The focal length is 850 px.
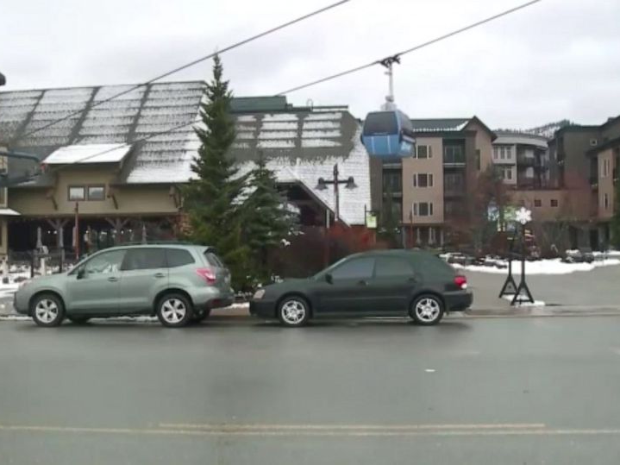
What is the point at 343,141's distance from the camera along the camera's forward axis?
50.0 m

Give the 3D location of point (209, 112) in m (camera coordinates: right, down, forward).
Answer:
(-2.85, -3.42, 24.13)

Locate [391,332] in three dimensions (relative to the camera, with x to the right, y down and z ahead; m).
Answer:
(1.50, 1.84, 15.72)

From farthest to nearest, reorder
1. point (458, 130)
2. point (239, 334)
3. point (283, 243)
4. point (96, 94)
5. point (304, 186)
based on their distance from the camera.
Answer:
point (458, 130), point (96, 94), point (304, 186), point (283, 243), point (239, 334)

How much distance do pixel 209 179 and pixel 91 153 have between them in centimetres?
2729

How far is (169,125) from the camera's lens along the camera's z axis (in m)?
52.2

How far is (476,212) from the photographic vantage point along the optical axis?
58829 millimetres

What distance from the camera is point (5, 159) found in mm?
48981

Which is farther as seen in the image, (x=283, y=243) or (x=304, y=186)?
(x=304, y=186)

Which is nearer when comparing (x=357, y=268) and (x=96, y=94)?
(x=357, y=268)

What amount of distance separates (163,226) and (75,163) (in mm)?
10337

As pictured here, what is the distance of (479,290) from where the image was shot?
26.3 metres

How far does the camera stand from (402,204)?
253 ft

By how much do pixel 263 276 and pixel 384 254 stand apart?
6826 mm

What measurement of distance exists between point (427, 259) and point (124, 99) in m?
41.7

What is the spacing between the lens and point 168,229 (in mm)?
36605

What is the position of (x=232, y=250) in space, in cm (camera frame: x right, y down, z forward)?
(-206, 48, 2258)

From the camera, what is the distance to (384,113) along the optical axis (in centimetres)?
1818

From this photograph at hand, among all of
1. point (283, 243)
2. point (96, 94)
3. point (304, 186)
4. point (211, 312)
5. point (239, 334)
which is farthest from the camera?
point (96, 94)

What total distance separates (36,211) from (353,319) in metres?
35.0

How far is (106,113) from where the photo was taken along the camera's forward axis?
5442 cm

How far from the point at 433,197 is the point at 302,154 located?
101 ft
